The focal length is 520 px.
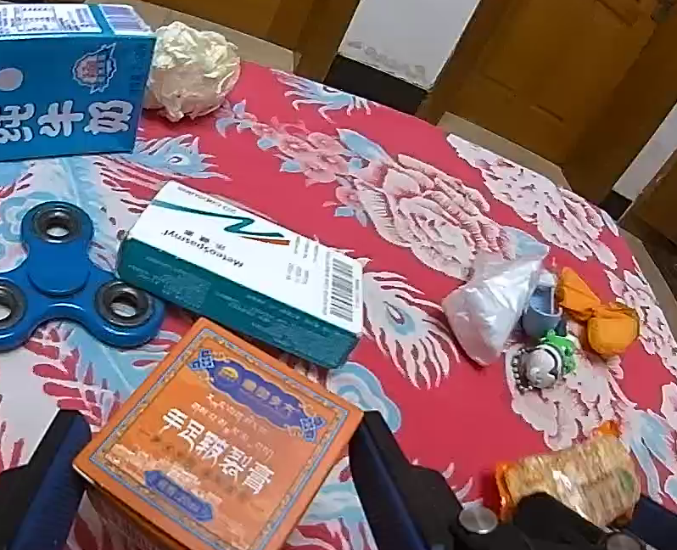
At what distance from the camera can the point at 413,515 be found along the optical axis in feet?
0.275

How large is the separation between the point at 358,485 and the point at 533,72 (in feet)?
7.112

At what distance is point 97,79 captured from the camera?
0.194 metres

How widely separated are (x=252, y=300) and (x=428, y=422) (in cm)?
8.9

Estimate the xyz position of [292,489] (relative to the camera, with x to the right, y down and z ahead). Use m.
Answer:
(-0.008, 0.043, 0.098)

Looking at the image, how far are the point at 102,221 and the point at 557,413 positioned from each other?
23.6 centimetres

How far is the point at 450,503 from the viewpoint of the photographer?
0.288ft

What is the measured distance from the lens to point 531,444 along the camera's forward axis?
0.225 m

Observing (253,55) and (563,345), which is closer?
(563,345)

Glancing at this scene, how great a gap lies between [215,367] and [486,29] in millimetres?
1780

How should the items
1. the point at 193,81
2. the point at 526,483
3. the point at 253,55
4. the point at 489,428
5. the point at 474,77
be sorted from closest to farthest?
the point at 526,483
the point at 489,428
the point at 193,81
the point at 253,55
the point at 474,77

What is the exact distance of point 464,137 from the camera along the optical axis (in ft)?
6.268

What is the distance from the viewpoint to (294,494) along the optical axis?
9.8cm

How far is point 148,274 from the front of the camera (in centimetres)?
17.1

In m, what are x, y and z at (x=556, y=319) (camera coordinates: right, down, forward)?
(0.113, 0.022, 0.251)

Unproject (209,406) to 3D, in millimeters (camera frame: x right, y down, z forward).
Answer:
(-27, 28, 105)

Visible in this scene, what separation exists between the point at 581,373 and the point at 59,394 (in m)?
0.269

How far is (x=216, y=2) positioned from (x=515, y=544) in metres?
1.933

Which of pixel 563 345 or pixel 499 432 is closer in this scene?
pixel 499 432

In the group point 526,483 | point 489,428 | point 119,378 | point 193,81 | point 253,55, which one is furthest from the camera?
point 253,55

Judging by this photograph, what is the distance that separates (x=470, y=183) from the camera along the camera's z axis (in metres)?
0.368

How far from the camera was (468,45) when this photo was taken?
162.5 cm

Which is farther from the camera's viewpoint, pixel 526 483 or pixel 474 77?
pixel 474 77
